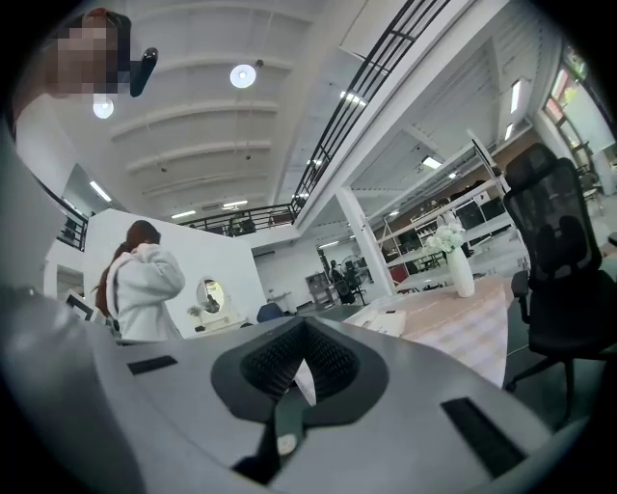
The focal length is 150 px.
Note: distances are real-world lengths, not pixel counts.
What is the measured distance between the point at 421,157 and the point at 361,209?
198.4 centimetres

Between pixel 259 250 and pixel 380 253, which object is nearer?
pixel 380 253

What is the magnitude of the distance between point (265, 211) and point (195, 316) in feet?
12.550

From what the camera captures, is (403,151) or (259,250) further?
(259,250)

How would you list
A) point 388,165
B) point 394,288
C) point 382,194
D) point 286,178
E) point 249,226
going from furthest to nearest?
1. point 286,178
2. point 249,226
3. point 382,194
4. point 388,165
5. point 394,288

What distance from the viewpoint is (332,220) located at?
4.691 metres

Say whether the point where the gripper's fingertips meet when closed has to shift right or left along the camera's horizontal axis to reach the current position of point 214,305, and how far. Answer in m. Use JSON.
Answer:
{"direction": "left", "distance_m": 1.470}

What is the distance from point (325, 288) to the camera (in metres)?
5.305

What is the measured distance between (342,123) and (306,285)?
15.875 feet

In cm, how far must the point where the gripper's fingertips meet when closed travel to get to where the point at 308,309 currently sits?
508.4

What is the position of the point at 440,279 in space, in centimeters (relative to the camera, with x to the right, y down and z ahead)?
(178.7, 45.5, 153.0)

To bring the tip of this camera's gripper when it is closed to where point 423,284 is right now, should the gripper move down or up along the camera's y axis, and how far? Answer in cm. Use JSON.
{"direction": "down", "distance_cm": 51.0}

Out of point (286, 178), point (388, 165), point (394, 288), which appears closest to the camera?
point (394, 288)

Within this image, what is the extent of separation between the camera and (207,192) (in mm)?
5261

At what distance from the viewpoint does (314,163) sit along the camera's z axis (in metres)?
3.395

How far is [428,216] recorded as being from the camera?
4.683 feet

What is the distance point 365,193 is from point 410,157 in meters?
1.384

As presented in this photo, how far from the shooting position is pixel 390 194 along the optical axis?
3952mm

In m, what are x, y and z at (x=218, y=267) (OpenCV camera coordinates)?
(-1.501, 0.376, 2.227)

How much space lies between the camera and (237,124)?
3489mm

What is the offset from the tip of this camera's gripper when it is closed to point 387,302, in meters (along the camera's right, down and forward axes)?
(0.436, 0.253, 0.589)

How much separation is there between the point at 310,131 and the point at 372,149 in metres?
3.202

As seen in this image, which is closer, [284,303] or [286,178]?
[284,303]

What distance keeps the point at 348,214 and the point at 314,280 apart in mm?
3336

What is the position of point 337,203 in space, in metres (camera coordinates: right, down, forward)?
(0.742, -1.026, 3.402)

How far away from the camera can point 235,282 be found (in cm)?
228.5

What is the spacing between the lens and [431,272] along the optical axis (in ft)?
6.331
